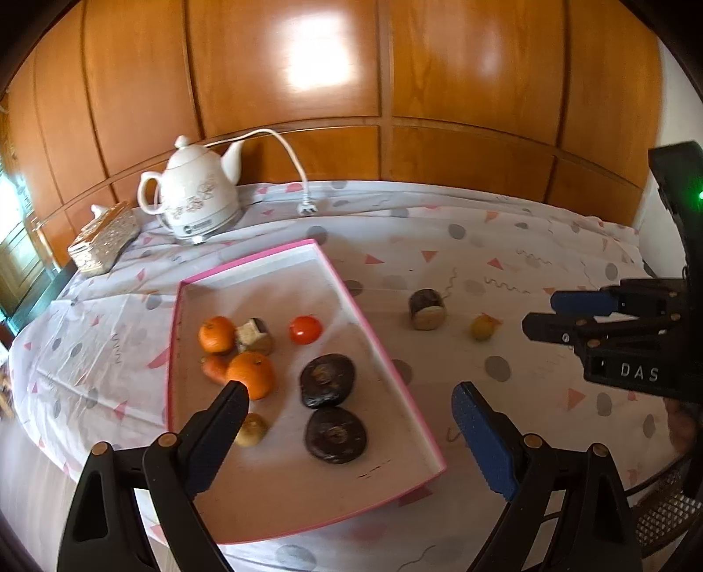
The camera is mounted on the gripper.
(1) which of the point at (325, 175) and the red tomato-like fruit located at (306, 330) does the camera see from farther away
Answer in JSON.
Solution: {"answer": "point at (325, 175)"}
(2) Could you estimate how far the point at (417, 525) is from the camera (centimeters)? No need to be exact. Answer in JSON.
Solution: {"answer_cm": 14}
(3) does the point at (494, 255) sit closer to the lens than the point at (418, 421) does
Answer in JSON.
Solution: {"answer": false}
(4) distance camera the point at (224, 379)
Report lengths in centimeters. No need to be exact. Answer in JSON.
Solution: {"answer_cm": 22}
(5) what is distance of the point at (549, 336) to the camera
Report lengths in centimeters. No need to be exact. Answer in JSON.
Solution: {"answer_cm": 13}
(6) Estimate the distance between the camera and the point at (477, 445). Report lengths in centimeters. No need to be exact. Answer in JSON.
Solution: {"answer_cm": 8}
(7) Next, the distance between the point at (477, 445) and the red tomato-like fruit located at (306, 330). Report lengths in centimeters. No need to be exact. Answer in JSON.
Solution: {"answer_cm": 19}
